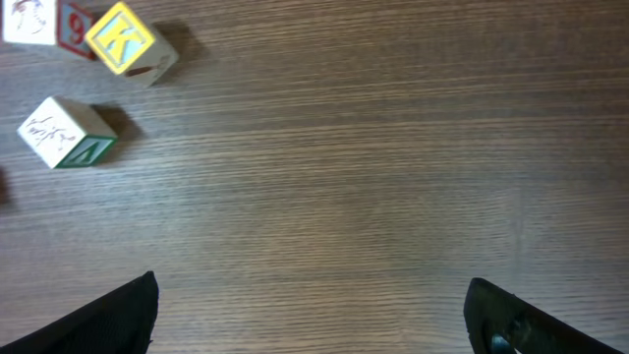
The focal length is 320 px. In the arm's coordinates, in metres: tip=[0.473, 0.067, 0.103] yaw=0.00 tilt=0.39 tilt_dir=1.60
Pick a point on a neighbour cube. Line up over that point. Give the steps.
Neighbour cube: at (46, 25)
Spot straight below the gripper: (313, 223)
Gap right in the picture ≈ -0.151 m
Gap up in the picture ≈ 0.116 m
Picture right, in the arm's axes = (cos(yaw), sin(yaw)) = (cos(0.00), sin(0.00)) = (1.000, 0.000)
Picture up, in the arm's axes = (-sin(yaw), cos(yaw)) = (0.000, 1.000)
Move = gap right × picture right + gap up × picture up = -0.151 × (1.000, 0.000) + 0.116 × (0.000, 1.000) = (-0.151, 0.116) m
New position = tip + move = (0.473, 0.067) + (-0.151, 0.116) = (0.322, 0.183) m
Length of the move = √((-0.151)² + 0.116²) = 0.190 m
Lined up before moving (within 0.02 m)? 0.190 ≥ 0.02, so no
